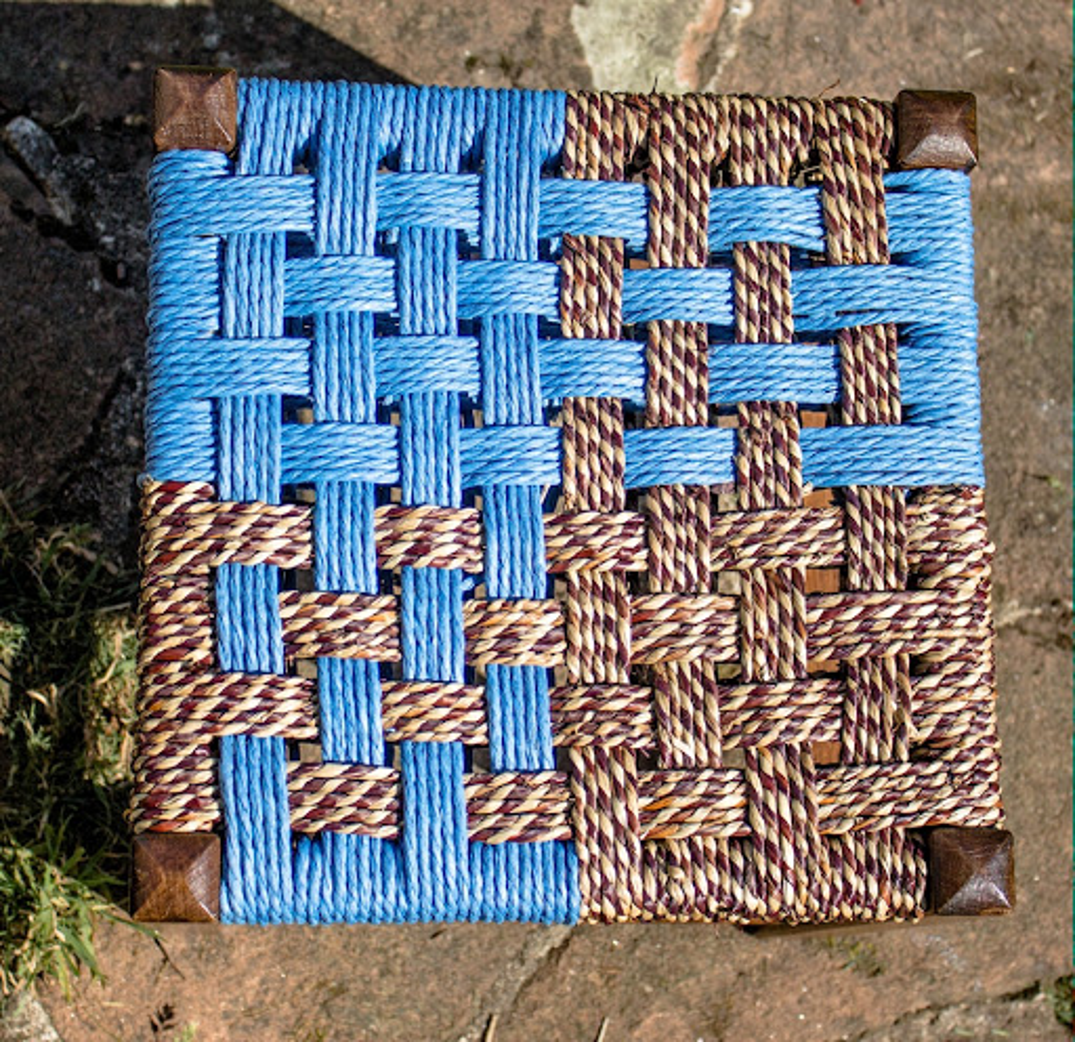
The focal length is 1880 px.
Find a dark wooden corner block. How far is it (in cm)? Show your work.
Location: (177, 877)
Opposite edges: (171, 921), (183, 832)
Apparent size = √((183 - 171)² + (921 - 832)²) = 90 px
Actual size ≈ 3.6 cm
Depth = focal length · actual size / apparent size = 1880 · 3.6 / 90 = 75.2 cm
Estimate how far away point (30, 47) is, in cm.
102.1
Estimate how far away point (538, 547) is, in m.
0.78
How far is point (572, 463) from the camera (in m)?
0.79
